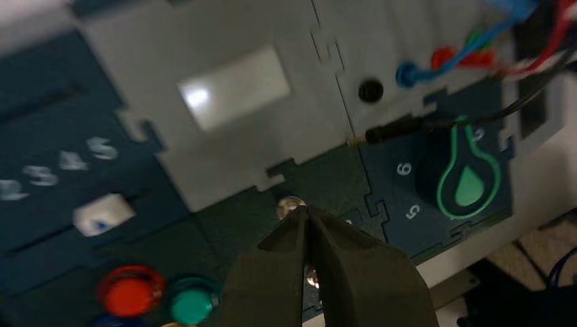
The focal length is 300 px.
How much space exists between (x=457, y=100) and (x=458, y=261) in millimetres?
247

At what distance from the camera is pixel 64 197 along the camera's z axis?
14.2 centimetres

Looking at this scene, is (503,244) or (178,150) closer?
(178,150)

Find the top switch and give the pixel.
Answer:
[290, 204]

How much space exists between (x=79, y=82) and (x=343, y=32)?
12.7 cm

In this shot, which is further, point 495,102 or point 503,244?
point 503,244

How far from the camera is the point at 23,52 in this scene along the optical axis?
0.122 meters

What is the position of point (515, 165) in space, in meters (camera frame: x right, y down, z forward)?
(0.158, 0.000, 0.203)

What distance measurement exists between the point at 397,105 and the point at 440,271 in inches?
10.37

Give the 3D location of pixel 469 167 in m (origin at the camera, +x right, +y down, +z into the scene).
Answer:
(0.104, 0.001, 0.169)

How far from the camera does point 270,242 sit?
9.5cm

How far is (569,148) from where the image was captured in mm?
328

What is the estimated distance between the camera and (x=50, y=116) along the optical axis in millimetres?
131

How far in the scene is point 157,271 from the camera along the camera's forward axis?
166 millimetres

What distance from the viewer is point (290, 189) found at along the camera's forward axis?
0.558 feet

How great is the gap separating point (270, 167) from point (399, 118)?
0.081 metres

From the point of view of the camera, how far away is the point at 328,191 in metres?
0.176

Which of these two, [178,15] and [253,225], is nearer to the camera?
[178,15]
